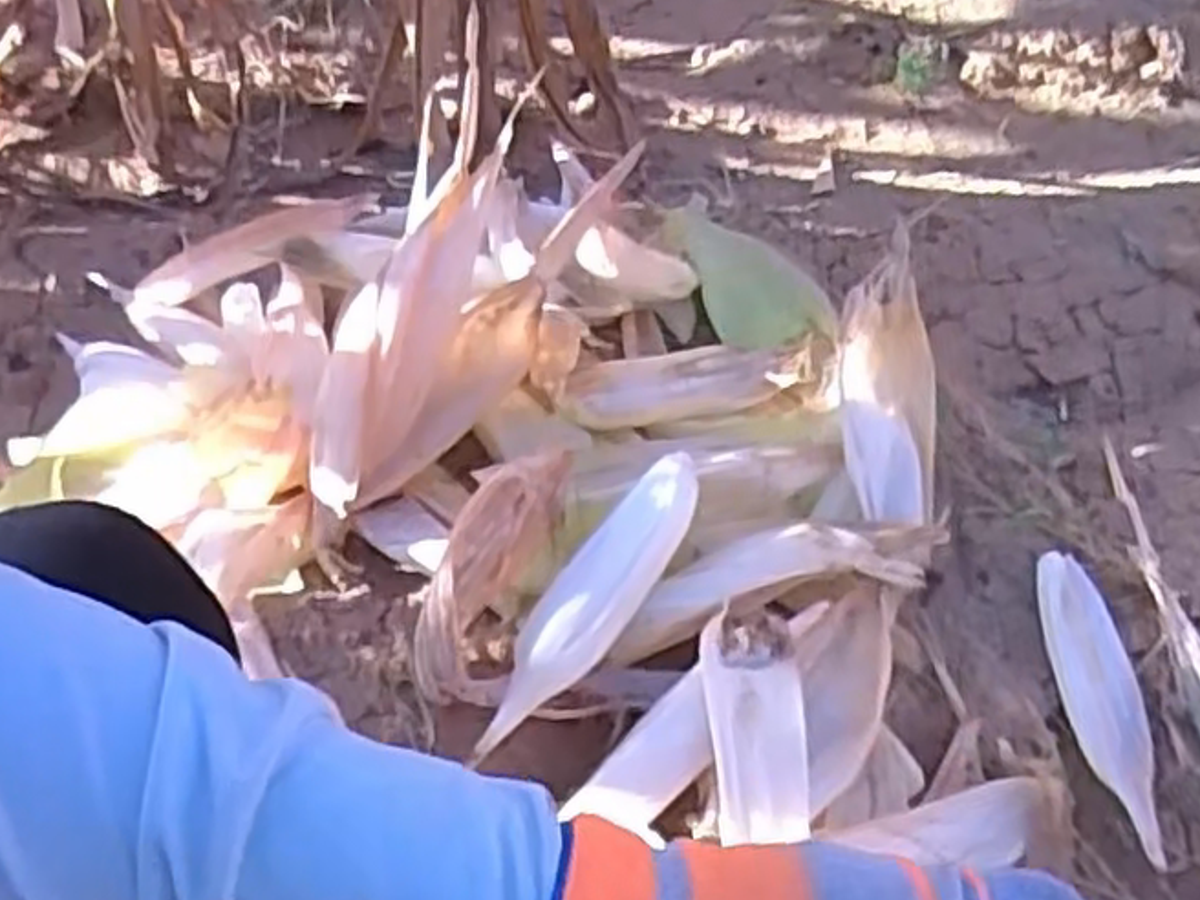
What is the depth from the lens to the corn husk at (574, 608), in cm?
74.6
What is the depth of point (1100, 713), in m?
0.791
